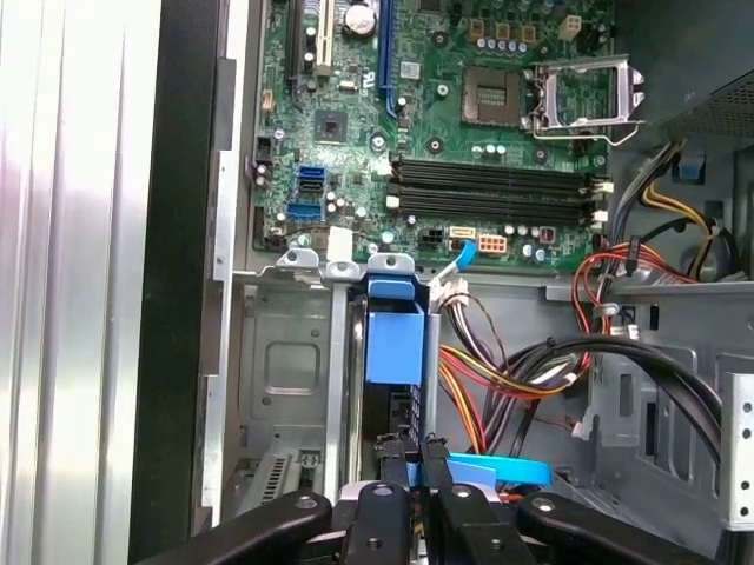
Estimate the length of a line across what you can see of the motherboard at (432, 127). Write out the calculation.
Real span ≈ 22.8 cm
Edges: (259, 119), (598, 136)
Span in pixels = √((598 - 259)² + (136 - 119)²) = 339 px
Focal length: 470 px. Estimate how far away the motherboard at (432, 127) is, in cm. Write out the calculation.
Depth = focal length × real span / span in pixels = 470 × 22.8 / 339 = 31.6 cm
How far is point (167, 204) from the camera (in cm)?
15.1
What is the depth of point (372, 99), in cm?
31.7
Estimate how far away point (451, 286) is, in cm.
31.9
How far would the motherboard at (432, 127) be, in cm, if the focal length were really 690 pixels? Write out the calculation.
Depth = focal length × real span / span in pixels = 690 × 22.8 / 339 = 46.4 cm
